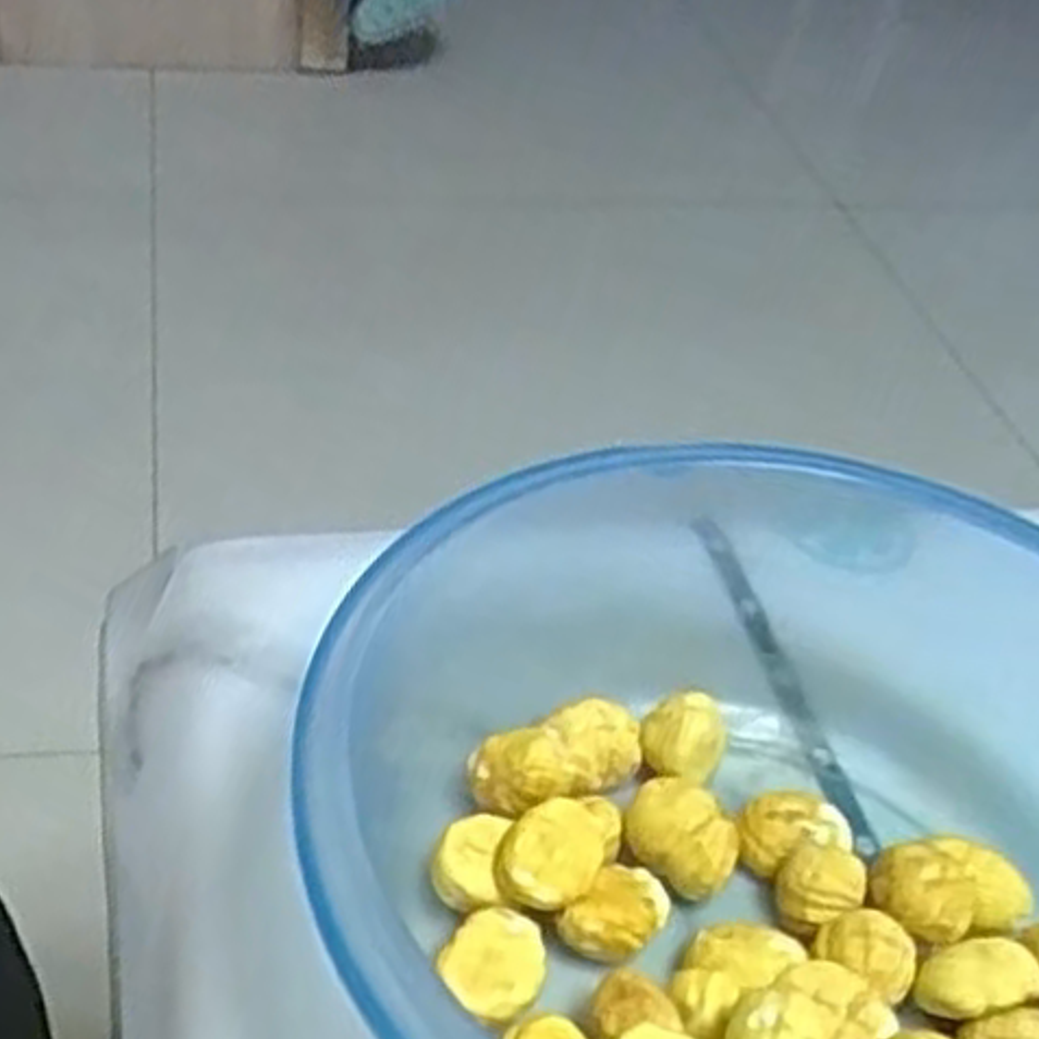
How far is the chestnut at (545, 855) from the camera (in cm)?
34.1
